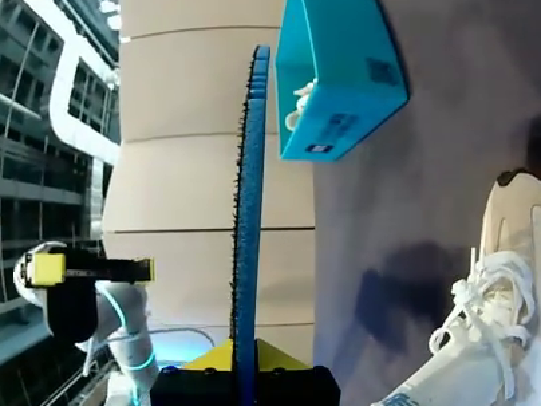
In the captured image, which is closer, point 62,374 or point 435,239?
point 435,239

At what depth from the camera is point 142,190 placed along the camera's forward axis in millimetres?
1670

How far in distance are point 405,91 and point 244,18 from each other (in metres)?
1.786

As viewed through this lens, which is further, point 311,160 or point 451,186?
point 311,160

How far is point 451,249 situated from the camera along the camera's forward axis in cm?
27.8

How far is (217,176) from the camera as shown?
1759 mm

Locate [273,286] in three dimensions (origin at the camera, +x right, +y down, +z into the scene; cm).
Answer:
(2.6, 52.9, 174.8)

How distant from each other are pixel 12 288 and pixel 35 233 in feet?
4.528

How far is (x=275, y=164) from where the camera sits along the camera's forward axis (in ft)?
5.973

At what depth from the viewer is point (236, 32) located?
171.1 cm

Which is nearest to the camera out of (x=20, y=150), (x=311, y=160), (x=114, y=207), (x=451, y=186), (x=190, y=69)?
(x=451, y=186)

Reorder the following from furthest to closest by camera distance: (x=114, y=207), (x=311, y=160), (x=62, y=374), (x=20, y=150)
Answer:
(x=62, y=374), (x=20, y=150), (x=114, y=207), (x=311, y=160)

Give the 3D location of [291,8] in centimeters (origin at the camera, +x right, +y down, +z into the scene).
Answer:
(5.4, -42.3, 50.6)

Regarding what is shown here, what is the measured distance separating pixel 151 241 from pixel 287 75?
1.275 metres

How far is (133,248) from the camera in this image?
5.172 ft

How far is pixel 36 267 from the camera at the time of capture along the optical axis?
6.56 inches

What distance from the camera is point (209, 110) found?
6.063ft

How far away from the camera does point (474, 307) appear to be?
0.137m

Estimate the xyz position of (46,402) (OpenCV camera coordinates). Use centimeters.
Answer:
(-506.8, 439.4, 361.0)

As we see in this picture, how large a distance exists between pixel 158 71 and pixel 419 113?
187.2cm

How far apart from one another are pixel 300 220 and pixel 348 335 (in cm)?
112.5

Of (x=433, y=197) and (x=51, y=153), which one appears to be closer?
(x=433, y=197)

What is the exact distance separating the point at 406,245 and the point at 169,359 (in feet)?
6.428
